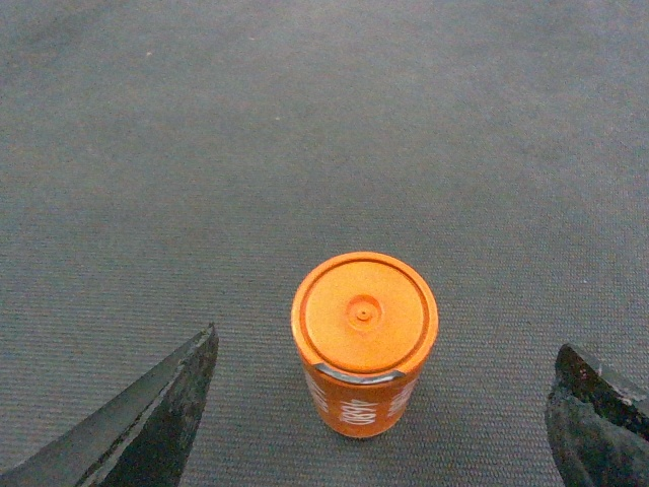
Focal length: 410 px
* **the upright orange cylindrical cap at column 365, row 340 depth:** 0.118m
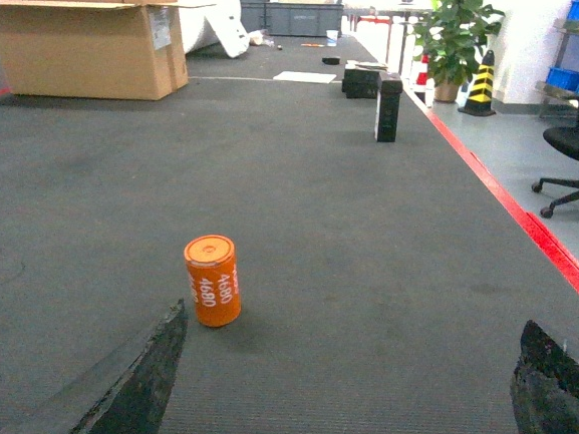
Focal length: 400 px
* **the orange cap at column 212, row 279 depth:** 0.366m
